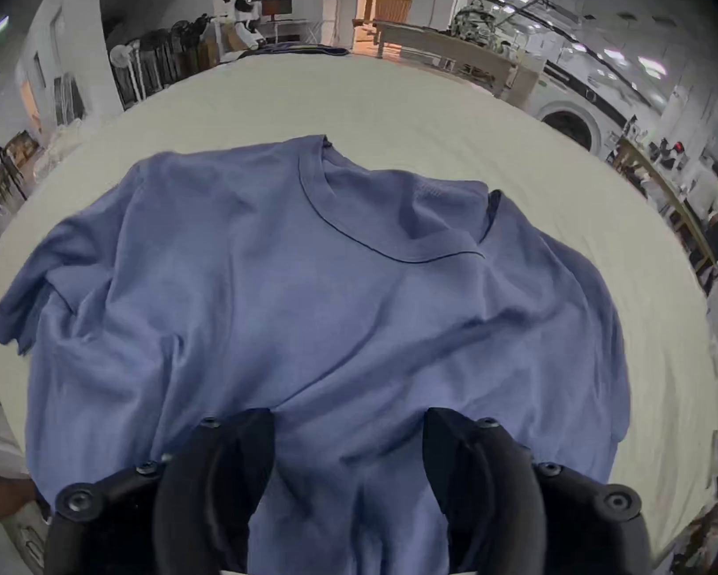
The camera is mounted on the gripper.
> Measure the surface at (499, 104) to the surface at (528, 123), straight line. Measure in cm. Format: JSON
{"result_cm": 11.6}
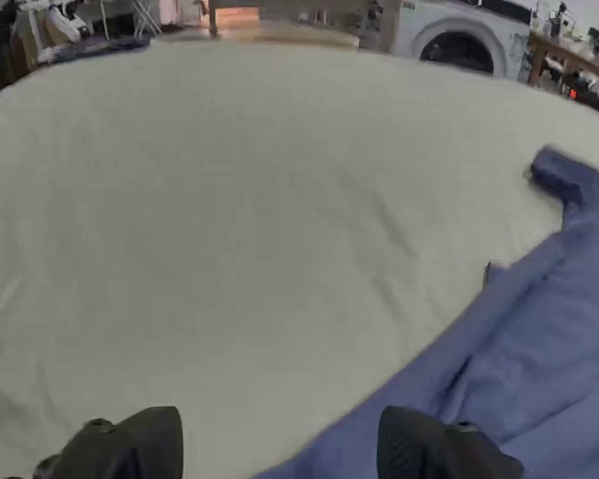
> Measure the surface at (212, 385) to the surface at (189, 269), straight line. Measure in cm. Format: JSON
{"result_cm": 8.6}
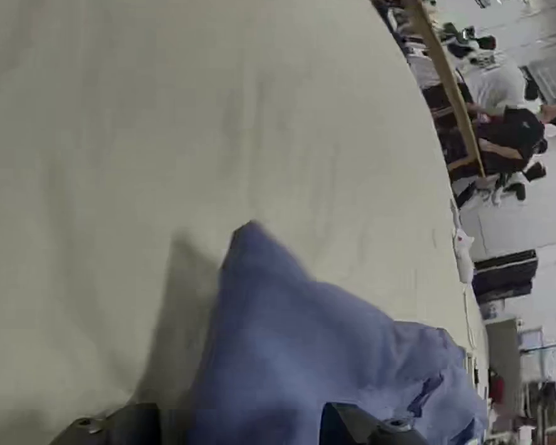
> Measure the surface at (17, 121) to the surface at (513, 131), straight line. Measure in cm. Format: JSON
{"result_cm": 405.9}
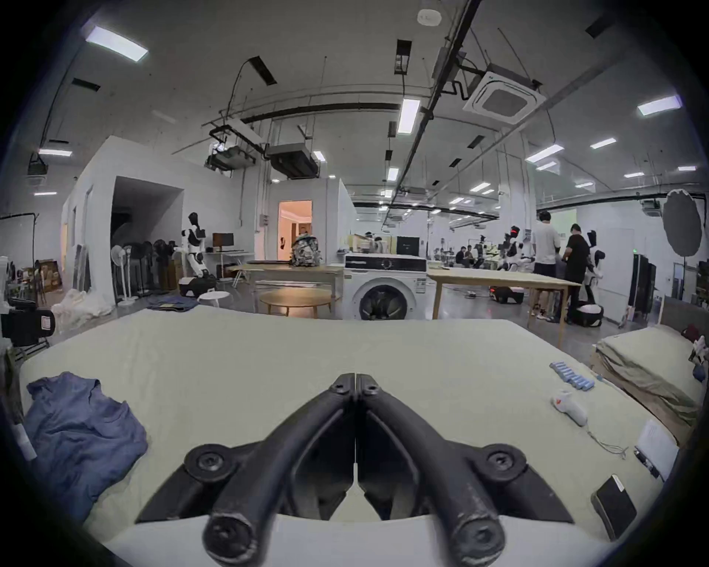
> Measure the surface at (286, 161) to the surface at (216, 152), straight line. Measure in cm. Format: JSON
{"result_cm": 216.3}
